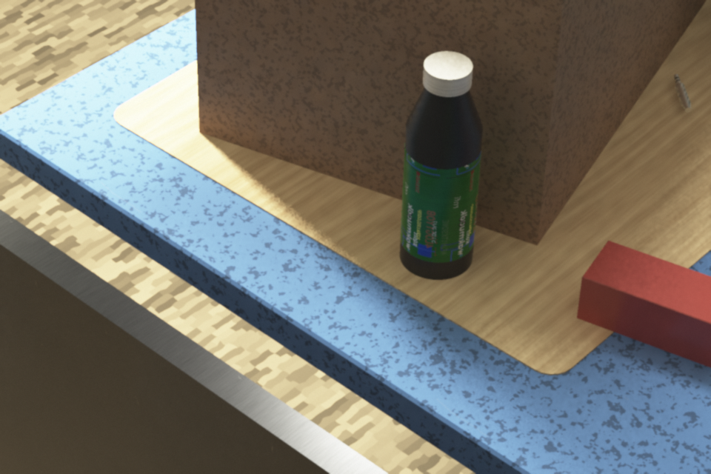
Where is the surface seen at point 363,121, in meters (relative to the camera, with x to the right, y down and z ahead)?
(0.005, -0.078, 1.338)

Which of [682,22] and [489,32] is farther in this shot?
[682,22]

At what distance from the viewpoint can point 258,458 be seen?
103.6 centimetres

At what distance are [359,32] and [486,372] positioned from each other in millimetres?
237

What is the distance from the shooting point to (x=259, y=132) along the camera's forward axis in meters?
1.390

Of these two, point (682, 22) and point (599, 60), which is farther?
point (682, 22)

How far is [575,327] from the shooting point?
1.269 metres

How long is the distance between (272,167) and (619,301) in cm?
27.7

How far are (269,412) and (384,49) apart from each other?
0.347 metres

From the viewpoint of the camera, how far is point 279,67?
1345 mm

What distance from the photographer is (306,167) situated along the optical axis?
1.388 m

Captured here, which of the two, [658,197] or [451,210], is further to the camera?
[658,197]

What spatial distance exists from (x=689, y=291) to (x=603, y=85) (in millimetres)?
182

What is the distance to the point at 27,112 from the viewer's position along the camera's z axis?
1433 millimetres

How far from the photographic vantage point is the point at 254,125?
4.553 ft

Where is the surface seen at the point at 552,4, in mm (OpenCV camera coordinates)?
(120, -141, 1211)

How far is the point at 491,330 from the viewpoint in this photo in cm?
126.5
